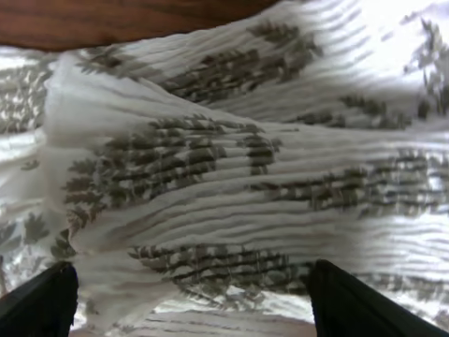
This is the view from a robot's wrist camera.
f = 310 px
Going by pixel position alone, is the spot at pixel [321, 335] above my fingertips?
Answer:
no
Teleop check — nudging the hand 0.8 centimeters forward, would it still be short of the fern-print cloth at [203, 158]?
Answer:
yes
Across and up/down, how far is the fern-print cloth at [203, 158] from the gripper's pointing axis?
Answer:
right by 0.6 centimeters / up by 3.2 centimeters
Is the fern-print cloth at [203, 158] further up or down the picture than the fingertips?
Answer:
up
